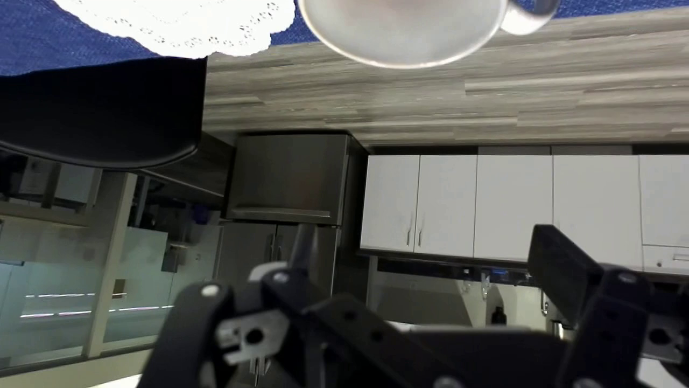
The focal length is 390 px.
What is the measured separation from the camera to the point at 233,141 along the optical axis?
3411 mm

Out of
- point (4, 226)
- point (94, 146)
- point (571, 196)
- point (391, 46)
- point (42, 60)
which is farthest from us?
point (4, 226)

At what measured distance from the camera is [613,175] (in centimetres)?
260.4

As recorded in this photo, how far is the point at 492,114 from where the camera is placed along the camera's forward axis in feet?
7.793

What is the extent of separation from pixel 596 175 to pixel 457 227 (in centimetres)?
96.4

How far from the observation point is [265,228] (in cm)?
298.8

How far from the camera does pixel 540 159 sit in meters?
2.776

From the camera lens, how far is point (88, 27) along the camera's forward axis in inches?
17.51

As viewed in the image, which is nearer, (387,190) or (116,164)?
(116,164)

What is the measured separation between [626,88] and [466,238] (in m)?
1.335

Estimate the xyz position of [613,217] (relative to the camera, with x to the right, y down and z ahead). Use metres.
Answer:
(1.719, 0.151, 2.557)

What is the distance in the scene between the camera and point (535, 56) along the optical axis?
172.9 centimetres

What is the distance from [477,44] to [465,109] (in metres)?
2.294

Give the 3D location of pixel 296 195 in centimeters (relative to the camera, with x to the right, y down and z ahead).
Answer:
(-38.1, 0.9, 291.7)

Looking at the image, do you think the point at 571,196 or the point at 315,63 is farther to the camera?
the point at 571,196

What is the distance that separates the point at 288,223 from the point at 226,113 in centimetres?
91.1

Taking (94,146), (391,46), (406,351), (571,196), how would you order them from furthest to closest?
(571,196) → (94,146) → (391,46) → (406,351)

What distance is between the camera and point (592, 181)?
263.8cm

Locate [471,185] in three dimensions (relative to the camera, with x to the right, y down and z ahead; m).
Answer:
(0.903, -0.070, 2.895)

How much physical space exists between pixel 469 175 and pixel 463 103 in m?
0.786

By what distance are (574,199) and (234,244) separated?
2460 millimetres

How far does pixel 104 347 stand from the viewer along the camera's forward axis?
4458 mm
